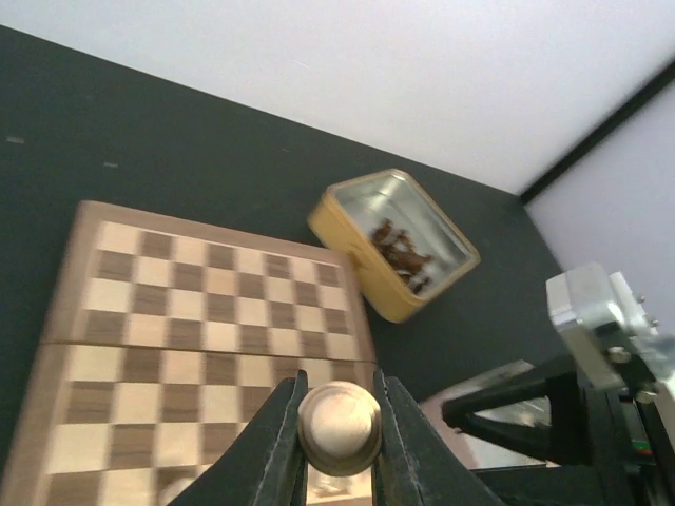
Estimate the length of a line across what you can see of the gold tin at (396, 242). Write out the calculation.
Real size ≈ 19.2 cm
Opposite edges: (347, 181), (437, 294)
Size in the image = sqrt((437 - 347)^2 + (294 - 181)^2) = 144 px
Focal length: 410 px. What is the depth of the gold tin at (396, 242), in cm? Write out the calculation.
Distance from the camera = focal length * real size / size in the image = 410 * 19.2 / 144 = 54.7 cm
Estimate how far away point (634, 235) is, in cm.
78.8
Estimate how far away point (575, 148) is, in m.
0.89
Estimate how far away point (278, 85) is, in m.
0.65
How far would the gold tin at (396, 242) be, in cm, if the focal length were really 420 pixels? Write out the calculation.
Distance from the camera = focal length * real size / size in the image = 420 * 19.2 / 144 = 56.0 cm
